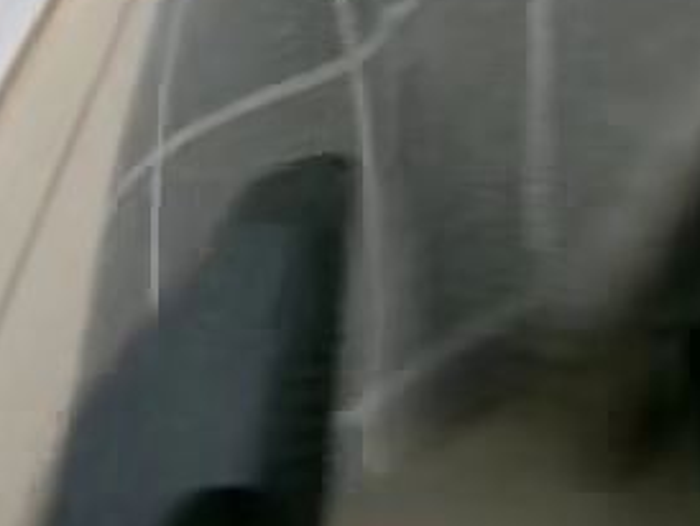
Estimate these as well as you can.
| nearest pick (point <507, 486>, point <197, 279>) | point <197, 279> |
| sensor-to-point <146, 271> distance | 13.3 centimeters |
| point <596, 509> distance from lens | 10.0 centimeters |
